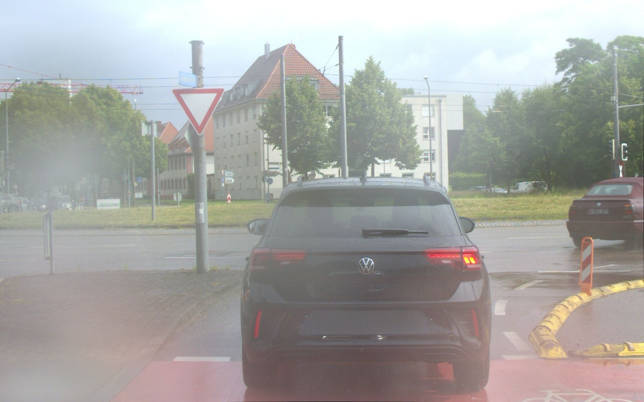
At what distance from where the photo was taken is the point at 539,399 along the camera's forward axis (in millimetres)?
7976

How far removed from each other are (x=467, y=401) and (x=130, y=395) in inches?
91.7

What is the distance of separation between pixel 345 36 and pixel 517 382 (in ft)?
33.5

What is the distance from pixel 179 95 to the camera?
18.0 meters

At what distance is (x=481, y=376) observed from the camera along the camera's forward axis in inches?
298

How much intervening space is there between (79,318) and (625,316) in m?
6.61

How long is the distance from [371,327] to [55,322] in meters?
5.14

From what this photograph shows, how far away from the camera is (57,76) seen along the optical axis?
25.9 ft

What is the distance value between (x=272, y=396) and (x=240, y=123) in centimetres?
1082

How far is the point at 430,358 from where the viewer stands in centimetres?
752

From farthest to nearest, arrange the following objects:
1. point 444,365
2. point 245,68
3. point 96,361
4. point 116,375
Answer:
point 245,68, point 96,361, point 116,375, point 444,365

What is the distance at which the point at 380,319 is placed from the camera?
751 centimetres

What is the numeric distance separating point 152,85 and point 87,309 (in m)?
5.91

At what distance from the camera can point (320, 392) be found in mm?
7505

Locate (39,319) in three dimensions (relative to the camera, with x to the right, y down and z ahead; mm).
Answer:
(-2940, 1274, 12033)

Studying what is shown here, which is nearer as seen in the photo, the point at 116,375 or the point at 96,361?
the point at 116,375

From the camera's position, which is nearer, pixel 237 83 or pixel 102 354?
pixel 102 354

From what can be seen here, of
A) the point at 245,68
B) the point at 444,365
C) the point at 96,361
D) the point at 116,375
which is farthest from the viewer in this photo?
the point at 245,68

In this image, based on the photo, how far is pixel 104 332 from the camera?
1114 cm

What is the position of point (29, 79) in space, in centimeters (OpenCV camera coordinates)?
(-197, -79, 779)

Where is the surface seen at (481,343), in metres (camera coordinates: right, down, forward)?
(1.06, 0.96, 7.58)

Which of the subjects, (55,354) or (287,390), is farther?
(55,354)

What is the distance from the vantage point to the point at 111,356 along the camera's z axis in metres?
10.1
